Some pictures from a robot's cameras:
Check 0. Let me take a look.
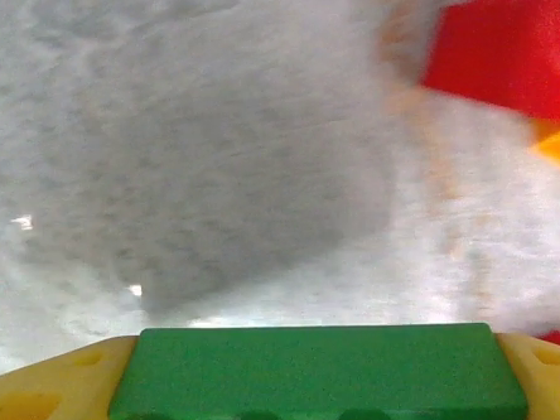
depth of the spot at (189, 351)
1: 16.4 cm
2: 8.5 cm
2
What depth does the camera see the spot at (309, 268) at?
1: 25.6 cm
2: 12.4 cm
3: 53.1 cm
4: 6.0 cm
2
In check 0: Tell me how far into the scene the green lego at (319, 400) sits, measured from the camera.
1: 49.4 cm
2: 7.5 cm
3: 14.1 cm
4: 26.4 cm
2
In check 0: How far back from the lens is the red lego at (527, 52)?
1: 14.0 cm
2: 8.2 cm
2
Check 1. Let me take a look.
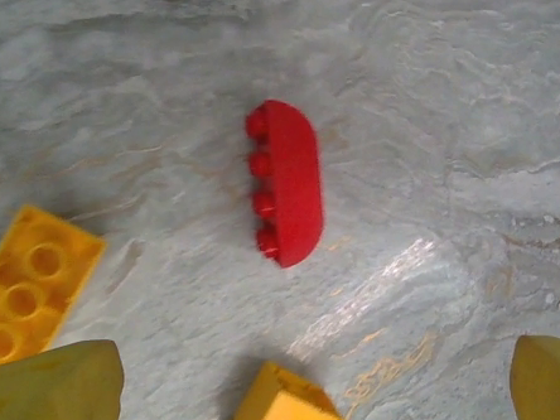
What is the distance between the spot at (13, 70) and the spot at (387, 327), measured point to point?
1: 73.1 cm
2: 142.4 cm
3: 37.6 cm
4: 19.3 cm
4
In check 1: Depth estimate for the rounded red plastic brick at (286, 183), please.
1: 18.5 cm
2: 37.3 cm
1
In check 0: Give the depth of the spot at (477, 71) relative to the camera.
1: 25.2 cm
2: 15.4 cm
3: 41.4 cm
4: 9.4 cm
4
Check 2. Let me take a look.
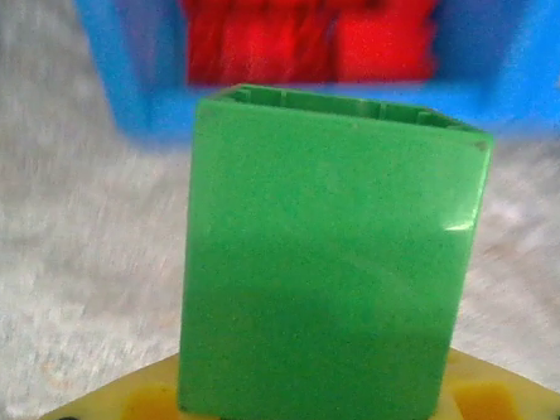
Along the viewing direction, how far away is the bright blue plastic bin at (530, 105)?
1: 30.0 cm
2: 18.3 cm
2
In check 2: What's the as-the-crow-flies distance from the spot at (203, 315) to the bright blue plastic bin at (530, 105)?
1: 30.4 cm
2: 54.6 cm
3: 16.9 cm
3
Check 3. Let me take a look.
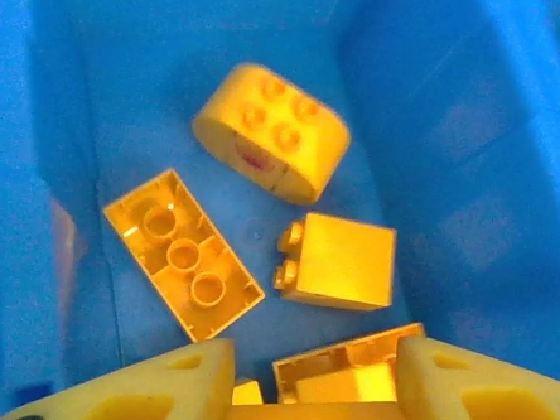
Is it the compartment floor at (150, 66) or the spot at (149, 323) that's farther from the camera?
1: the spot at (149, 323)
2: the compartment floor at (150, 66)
2
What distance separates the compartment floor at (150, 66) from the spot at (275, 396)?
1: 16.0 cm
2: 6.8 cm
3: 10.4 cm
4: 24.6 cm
1
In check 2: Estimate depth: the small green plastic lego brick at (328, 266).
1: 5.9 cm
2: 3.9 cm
1
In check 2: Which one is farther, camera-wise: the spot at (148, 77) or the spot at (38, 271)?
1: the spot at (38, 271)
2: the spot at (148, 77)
1
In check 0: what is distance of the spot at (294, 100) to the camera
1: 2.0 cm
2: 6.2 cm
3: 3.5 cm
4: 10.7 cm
4
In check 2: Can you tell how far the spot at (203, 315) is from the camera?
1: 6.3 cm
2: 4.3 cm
1
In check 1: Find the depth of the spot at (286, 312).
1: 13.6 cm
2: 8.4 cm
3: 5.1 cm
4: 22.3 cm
4
